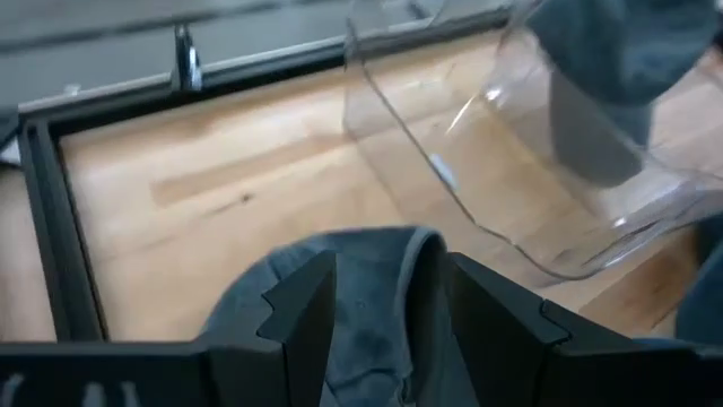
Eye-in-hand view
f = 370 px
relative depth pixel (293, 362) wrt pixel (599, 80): -252 mm
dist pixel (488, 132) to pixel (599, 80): 112 mm
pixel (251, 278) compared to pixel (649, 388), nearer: pixel (649, 388)
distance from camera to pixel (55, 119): 295 mm
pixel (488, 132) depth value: 398 mm
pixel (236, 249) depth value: 285 mm
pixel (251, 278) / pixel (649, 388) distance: 245 mm
